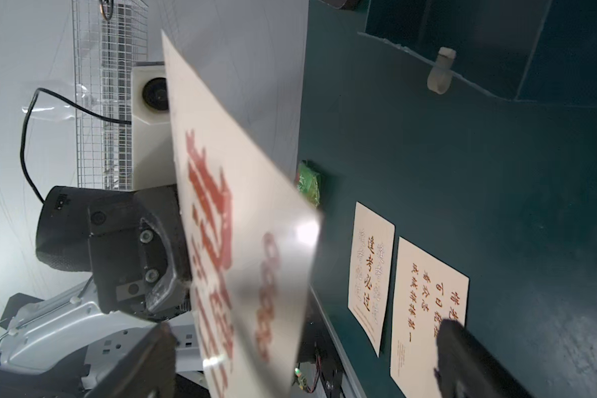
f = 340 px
Estimate the camera's range to the card at (429, 283). Answer in a sentence. -> The card at (429, 283) sits about 0.299 meters away.
Does the end effector need a leftward or rightward shift to align with the card at (429, 283)? Tell me briefly. -> Right.
